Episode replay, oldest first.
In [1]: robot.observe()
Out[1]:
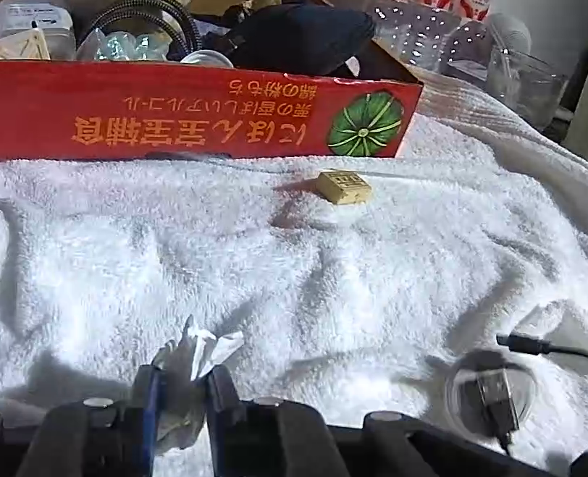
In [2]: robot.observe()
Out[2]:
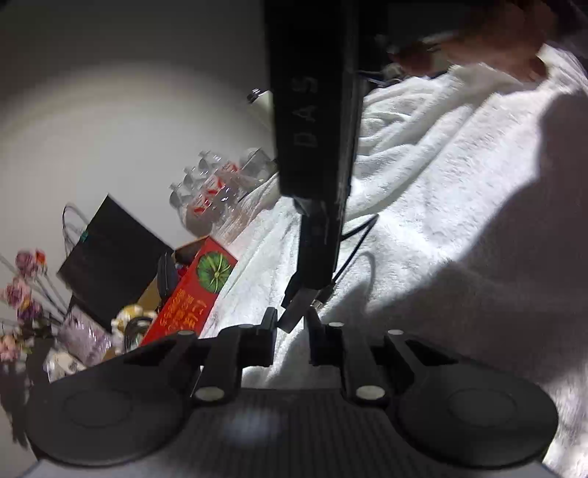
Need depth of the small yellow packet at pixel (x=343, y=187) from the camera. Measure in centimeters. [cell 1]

About 33.4 cm.

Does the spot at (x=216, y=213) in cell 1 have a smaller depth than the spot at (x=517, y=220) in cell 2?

No.

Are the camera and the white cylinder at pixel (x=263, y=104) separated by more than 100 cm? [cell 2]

No.

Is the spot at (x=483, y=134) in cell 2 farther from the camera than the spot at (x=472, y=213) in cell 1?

No.

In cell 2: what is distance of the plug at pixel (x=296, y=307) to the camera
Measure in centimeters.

About 14.0 cm.

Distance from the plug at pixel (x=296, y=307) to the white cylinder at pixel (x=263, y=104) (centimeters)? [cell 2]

About 52.2 cm.

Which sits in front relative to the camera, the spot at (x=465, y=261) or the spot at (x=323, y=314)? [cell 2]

The spot at (x=465, y=261).

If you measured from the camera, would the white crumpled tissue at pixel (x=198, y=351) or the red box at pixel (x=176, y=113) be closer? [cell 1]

The white crumpled tissue.

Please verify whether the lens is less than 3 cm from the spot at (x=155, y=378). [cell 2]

No.

